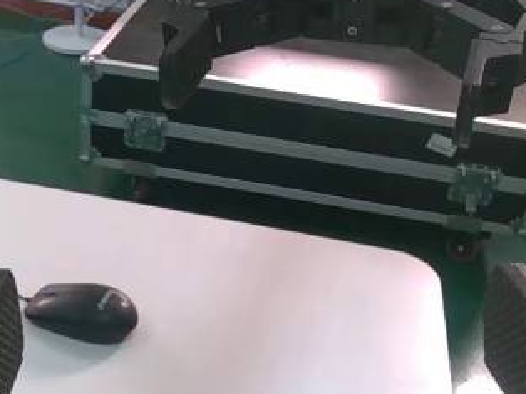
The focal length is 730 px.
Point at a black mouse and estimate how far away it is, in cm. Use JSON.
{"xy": [81, 311], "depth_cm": 67.6}
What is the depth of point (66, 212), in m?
0.869
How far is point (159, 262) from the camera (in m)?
0.795
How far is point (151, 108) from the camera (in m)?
2.081
